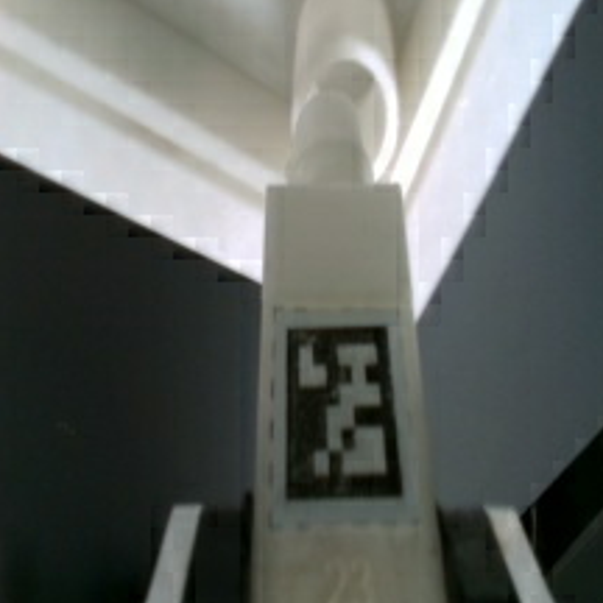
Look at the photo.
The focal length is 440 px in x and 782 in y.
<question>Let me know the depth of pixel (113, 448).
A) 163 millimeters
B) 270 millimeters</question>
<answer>B</answer>
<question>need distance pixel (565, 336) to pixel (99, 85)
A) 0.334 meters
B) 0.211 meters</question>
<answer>B</answer>
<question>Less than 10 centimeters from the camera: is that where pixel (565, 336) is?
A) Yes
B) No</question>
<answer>B</answer>
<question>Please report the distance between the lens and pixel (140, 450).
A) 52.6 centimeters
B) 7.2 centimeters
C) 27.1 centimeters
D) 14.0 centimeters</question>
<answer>C</answer>
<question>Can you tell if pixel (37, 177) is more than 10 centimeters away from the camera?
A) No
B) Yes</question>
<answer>B</answer>
